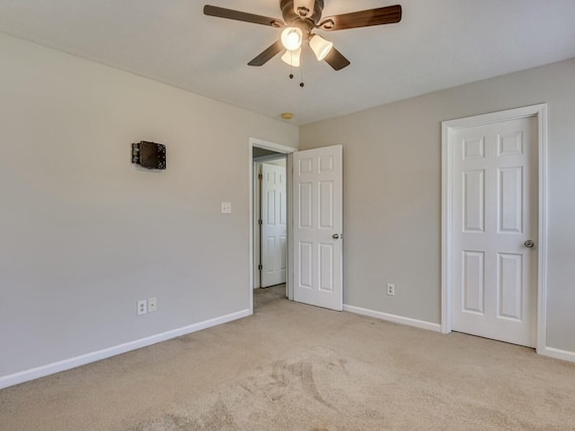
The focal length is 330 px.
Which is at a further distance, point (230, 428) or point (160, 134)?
point (160, 134)

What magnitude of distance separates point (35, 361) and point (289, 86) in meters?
2.92

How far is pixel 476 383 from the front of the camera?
219cm

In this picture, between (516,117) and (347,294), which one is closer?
(516,117)

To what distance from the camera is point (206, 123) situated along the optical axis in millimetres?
3324

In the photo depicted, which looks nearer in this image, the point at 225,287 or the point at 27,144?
the point at 27,144

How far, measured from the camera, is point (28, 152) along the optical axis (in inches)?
89.8

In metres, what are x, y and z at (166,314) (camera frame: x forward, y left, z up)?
(3.00, 1.10, -0.90)

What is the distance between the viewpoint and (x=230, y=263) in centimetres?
353

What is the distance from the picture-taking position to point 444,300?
3.12 m

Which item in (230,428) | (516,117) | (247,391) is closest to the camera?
(230,428)

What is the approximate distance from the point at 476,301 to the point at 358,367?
4.66 feet

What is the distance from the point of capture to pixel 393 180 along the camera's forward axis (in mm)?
3476

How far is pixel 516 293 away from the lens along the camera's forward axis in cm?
281

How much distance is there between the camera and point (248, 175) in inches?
145

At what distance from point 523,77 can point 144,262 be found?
3552 mm

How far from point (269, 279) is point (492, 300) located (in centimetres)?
312

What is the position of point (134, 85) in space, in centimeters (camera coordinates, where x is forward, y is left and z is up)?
(280, 129, 111)

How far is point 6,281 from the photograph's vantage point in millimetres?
2196

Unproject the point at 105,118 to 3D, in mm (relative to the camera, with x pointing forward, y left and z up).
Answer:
(2627, 1447, 772)

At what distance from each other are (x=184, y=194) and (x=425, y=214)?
2372 millimetres

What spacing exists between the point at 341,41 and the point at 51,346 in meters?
2.97

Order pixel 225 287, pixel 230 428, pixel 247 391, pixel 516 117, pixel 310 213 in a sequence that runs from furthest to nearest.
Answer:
1. pixel 310 213
2. pixel 225 287
3. pixel 516 117
4. pixel 247 391
5. pixel 230 428
